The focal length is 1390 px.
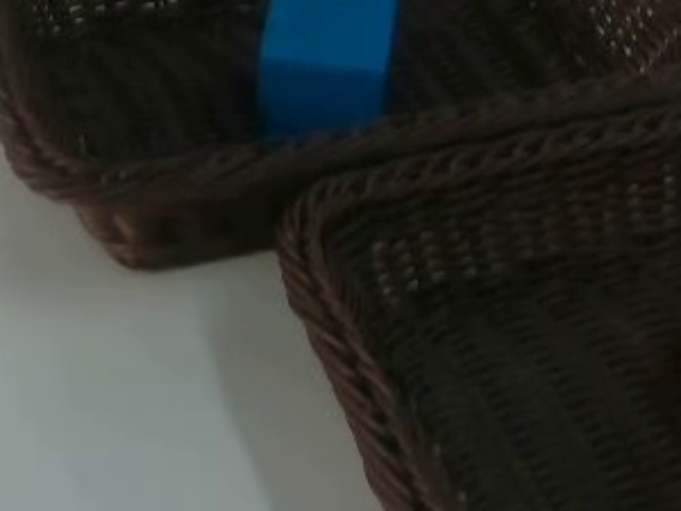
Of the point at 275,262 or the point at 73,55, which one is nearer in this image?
the point at 275,262

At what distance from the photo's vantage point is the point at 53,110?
56.3 centimetres

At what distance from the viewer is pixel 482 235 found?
1.714 ft

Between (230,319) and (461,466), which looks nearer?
(461,466)

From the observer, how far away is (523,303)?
1.736 ft

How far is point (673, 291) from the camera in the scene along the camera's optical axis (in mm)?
539

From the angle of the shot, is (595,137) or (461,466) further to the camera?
(595,137)

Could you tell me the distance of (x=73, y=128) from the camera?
57.9 cm

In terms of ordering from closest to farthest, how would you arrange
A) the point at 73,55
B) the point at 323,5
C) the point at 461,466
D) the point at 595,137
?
the point at 461,466
the point at 595,137
the point at 323,5
the point at 73,55

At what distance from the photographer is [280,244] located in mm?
480

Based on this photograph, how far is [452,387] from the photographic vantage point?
499 millimetres

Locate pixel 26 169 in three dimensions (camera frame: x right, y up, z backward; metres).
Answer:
(-0.110, 0.031, -0.486)

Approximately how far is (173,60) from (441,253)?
17.1cm

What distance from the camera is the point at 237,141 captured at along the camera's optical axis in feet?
1.909

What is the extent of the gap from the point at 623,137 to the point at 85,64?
9.26 inches

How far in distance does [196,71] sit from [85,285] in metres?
0.123

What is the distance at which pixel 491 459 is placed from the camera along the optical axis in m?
0.478

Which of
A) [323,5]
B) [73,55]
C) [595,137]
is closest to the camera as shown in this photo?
[595,137]

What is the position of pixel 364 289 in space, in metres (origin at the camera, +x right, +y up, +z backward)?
(0.009, -0.012, -0.509)

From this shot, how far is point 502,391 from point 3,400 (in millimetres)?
180

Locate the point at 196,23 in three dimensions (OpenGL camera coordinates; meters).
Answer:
(-0.065, 0.104, -0.637)

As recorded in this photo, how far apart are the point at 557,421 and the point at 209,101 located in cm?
21.0

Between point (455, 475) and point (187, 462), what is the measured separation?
9.3 centimetres
